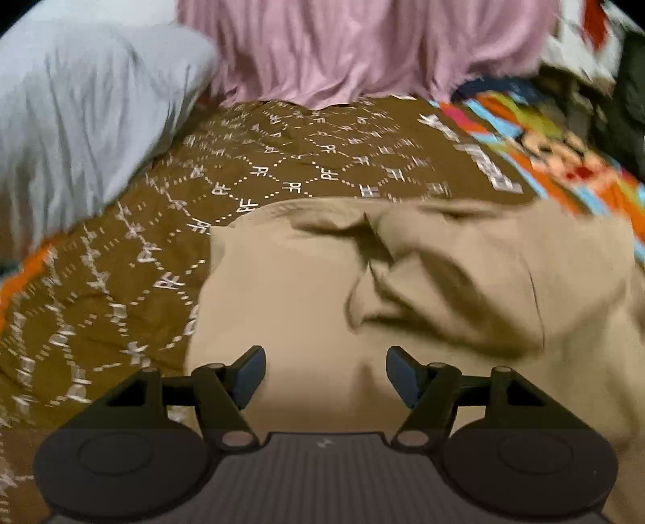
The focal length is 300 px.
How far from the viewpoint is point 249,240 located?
0.973 feet

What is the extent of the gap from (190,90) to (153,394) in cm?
67.9

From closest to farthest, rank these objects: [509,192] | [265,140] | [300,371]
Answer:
[300,371] < [509,192] < [265,140]

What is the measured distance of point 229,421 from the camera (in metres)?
0.067

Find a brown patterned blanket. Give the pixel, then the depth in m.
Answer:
(141, 250), 0.318 m

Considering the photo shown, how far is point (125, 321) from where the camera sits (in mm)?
235

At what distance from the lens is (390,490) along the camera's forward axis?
0.142 ft

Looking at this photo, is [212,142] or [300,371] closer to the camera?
[300,371]

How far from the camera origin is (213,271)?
0.261m

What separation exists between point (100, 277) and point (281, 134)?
0.463 metres

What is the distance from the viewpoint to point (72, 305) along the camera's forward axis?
24.7cm

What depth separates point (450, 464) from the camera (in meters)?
0.048

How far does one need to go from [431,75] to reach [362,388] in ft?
4.332

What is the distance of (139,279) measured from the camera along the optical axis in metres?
0.280

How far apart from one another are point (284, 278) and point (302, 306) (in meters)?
0.036

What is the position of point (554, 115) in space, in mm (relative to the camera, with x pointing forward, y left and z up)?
(858, -991, 717)

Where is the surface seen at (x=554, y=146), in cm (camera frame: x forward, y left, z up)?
(60.6, -65.6, 38.4)

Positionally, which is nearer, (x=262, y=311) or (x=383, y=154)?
(x=262, y=311)

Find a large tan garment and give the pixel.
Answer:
[423, 282]
